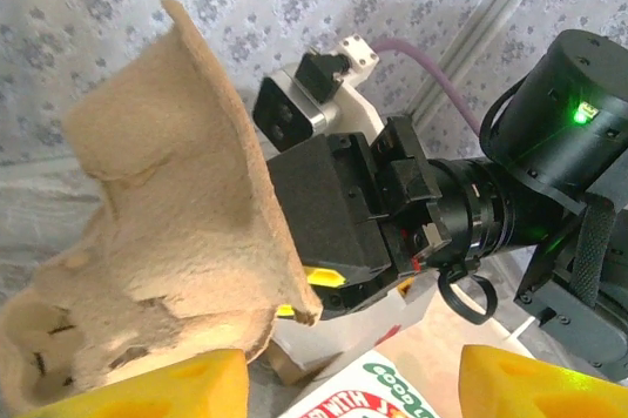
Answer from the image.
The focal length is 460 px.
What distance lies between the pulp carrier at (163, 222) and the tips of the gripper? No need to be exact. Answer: 6cm
